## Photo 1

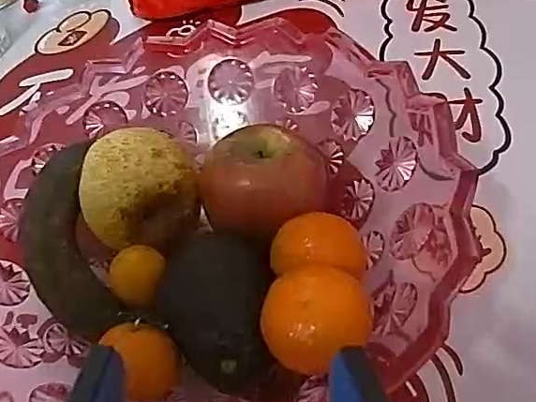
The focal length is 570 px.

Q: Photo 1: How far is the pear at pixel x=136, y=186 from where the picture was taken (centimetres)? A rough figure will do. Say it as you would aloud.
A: twenty-eight centimetres
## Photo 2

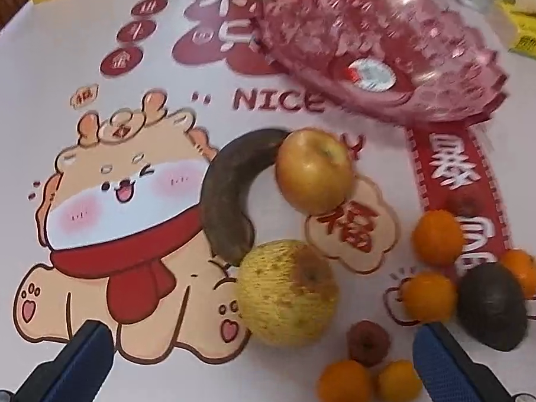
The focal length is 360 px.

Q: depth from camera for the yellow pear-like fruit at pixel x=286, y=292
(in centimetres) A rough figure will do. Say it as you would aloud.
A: twenty-one centimetres
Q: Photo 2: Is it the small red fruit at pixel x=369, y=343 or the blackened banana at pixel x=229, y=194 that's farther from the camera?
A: the blackened banana
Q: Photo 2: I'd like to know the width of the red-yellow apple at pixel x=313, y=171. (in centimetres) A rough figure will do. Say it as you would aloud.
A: six centimetres
